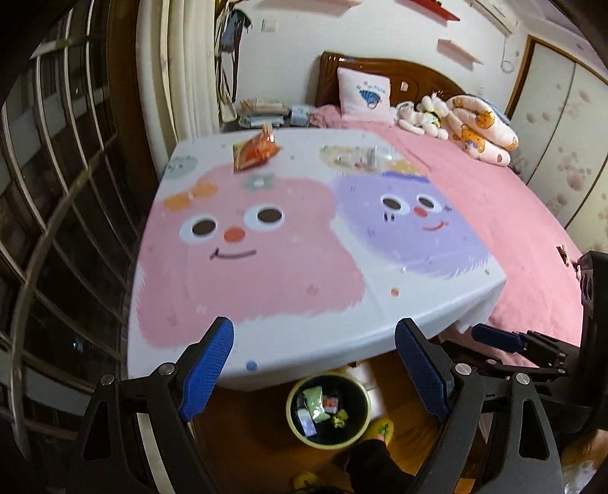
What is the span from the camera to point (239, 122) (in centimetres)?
129.6

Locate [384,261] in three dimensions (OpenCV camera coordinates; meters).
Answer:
(0.140, 0.012, 0.424)

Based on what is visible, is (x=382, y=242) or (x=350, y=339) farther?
(x=382, y=242)

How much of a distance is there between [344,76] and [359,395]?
6.095 feet

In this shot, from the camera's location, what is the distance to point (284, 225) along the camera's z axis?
0.45 meters

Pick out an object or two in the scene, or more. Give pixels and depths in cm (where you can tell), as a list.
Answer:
- barred window (57,190)
- clear plastic wrapper (374,154)
- pillow (363,93): 141.6 cm
- rolled quilt (483,129): 135.5 cm
- bed (513,236)
- yellow scrap (339,417): 60.7 cm

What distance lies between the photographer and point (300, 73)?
4.342 feet

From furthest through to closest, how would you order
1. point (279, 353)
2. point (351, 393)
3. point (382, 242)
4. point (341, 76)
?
1. point (341, 76)
2. point (351, 393)
3. point (382, 242)
4. point (279, 353)

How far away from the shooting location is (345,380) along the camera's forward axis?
619 mm

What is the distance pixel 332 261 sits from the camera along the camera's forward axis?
41.0 centimetres

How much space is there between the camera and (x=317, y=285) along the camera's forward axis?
1.232 feet

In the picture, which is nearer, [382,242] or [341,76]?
[382,242]

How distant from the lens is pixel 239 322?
1.034 ft

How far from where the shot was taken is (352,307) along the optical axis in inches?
13.90

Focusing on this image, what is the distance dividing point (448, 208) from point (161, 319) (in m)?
0.72

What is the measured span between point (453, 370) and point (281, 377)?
0.966 feet

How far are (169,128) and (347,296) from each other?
2.665 feet

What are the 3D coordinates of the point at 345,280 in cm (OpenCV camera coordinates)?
(6.0, 4.3, 38.6)
